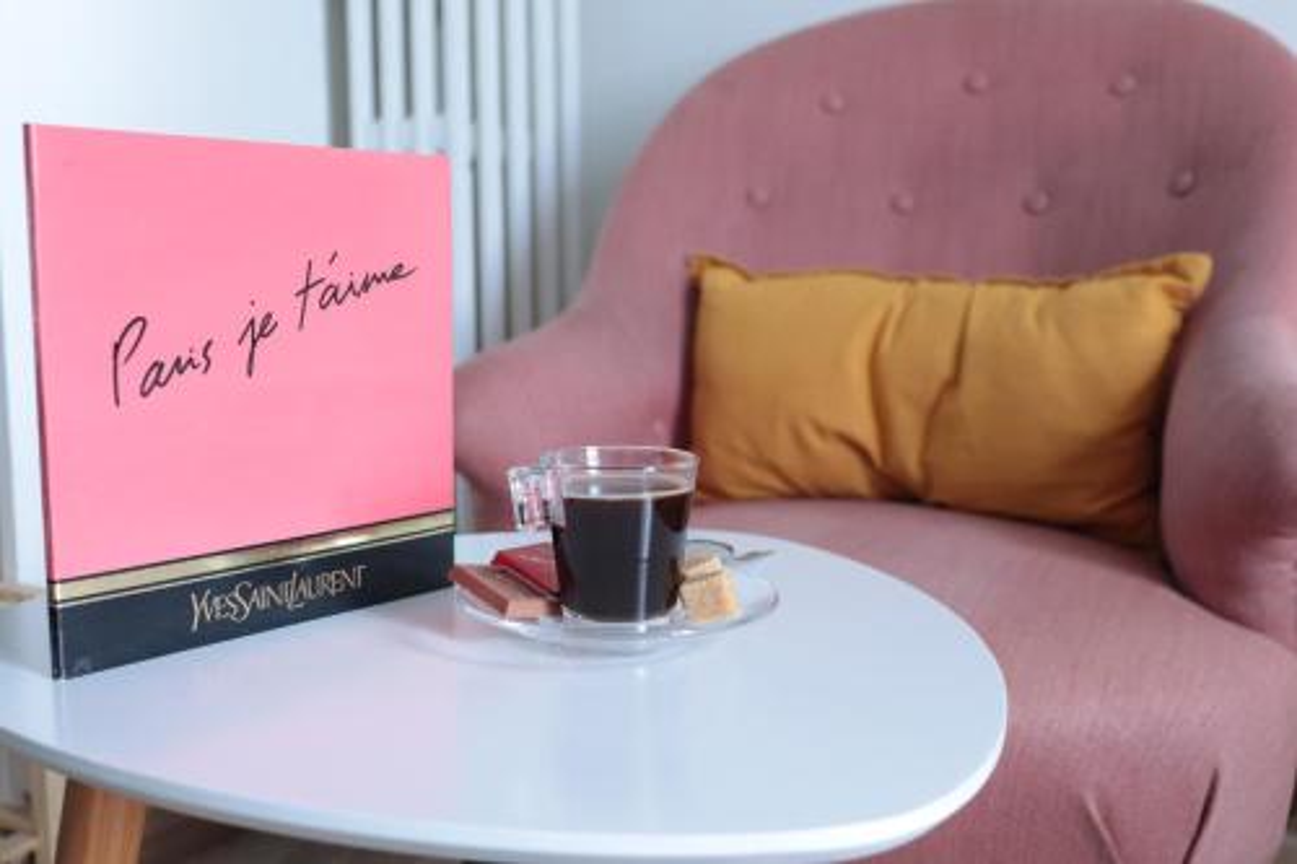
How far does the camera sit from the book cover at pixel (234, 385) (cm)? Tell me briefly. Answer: Roughly 86.8 cm from the viewpoint.
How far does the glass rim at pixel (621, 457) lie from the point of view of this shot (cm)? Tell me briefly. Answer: I'd say 93.7 cm.
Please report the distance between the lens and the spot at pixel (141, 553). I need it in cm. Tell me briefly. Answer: I'd say 84.3 cm.
